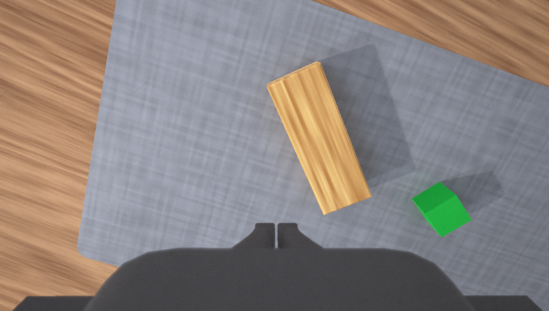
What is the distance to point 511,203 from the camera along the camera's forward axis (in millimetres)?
265

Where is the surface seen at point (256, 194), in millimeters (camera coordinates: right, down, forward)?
(-15, 32, 266)

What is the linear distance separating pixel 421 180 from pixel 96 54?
0.884 ft

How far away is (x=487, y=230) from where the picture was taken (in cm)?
27.3

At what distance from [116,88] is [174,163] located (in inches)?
2.80

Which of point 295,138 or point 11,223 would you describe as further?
point 11,223

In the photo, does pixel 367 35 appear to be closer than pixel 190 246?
Yes

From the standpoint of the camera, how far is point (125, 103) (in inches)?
9.61

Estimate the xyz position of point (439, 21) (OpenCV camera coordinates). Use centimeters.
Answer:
(11.6, -9.5, 22.4)

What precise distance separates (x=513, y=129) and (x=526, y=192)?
57 mm

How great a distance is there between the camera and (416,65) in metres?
0.233

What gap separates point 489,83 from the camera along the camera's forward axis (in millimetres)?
236

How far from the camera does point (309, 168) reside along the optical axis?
0.747ft

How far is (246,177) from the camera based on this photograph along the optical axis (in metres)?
0.261

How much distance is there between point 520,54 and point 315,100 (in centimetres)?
15.5

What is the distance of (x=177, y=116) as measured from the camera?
0.246 m

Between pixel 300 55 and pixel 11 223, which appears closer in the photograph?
pixel 300 55
